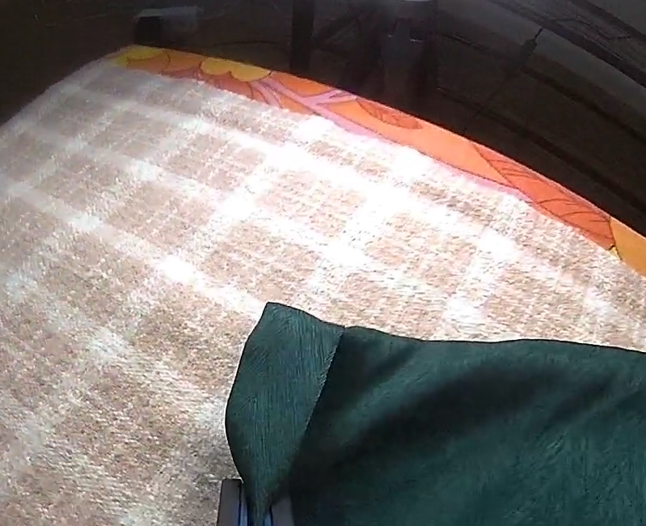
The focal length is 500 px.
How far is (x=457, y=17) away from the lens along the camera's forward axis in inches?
39.34

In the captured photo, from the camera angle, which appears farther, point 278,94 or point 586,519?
point 278,94

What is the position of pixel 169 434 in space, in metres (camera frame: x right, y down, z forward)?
(-0.045, 0.050, 0.136)

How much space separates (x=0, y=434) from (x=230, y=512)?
0.092 m

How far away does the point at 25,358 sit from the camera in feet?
0.482

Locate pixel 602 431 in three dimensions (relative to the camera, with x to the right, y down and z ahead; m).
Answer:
(0.096, 0.050, 0.141)

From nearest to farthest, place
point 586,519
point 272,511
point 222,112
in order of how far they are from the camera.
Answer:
point 272,511 < point 586,519 < point 222,112

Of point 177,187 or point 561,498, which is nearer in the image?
point 561,498

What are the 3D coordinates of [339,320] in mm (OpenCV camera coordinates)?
(5, 19, 164)

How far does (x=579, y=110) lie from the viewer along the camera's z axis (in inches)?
34.25

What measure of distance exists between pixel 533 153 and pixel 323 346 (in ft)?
2.460

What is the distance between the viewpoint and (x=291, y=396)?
0.118 m

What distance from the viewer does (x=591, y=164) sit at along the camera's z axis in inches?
30.22

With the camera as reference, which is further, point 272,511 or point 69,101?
point 69,101

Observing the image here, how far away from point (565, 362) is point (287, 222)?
11.3 cm

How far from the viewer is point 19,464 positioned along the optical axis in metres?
0.124

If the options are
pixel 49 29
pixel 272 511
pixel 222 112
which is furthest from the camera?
pixel 49 29

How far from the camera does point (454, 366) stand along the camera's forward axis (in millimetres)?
145

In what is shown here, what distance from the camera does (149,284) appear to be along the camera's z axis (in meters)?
0.169

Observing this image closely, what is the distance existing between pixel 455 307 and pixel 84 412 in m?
0.129

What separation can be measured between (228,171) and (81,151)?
7.7cm

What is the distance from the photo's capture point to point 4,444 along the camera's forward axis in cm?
12.7

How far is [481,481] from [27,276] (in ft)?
0.578
